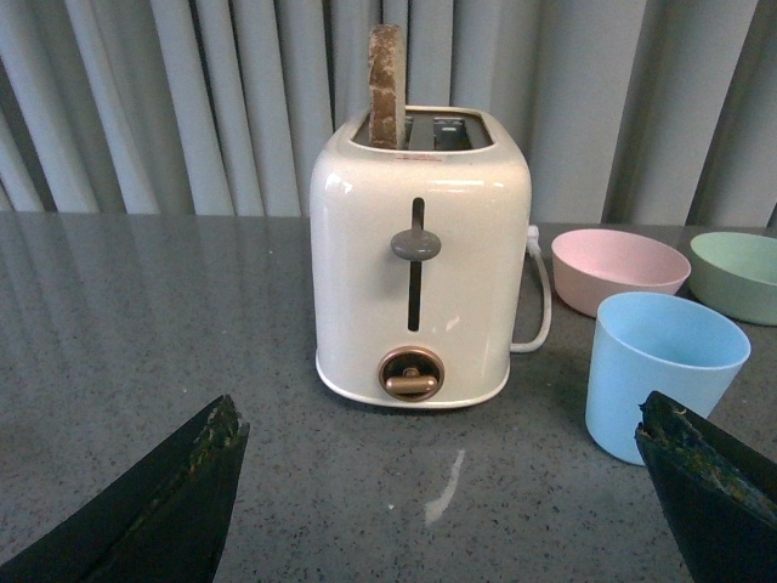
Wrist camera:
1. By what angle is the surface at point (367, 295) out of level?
about 89 degrees
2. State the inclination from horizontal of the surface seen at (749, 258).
about 65 degrees
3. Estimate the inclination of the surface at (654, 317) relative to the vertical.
about 14 degrees
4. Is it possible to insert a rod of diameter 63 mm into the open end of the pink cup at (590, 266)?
yes
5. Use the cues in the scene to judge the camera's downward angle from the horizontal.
about 29 degrees
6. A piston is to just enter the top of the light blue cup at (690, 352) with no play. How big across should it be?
about 73 mm
